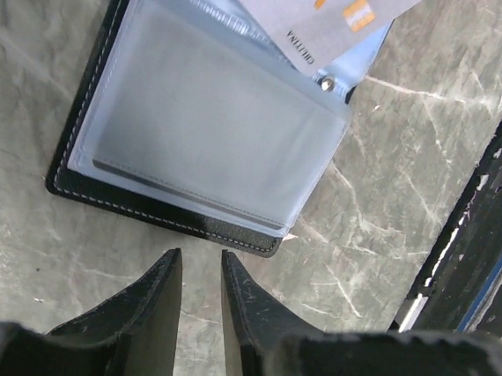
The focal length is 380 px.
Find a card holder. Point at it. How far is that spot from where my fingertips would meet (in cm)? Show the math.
Where the fingertips would meet: at (200, 258), depth ≈ 14.9 cm
Card holder: at (203, 134), depth ≈ 13.9 cm
Ahead = object depth - fingertip depth = 13.9 - 14.9 = -1.0 cm
Right of the fingertips ≈ 0.1 cm
Down from the fingertips ≈ -4.6 cm
Distance = √(ahead² + right² + down²) = √((-1.0)² + 0.1² + (-4.6)²) = 4.7 cm
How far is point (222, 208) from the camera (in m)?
0.16
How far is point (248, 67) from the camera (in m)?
0.14
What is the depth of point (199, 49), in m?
0.13
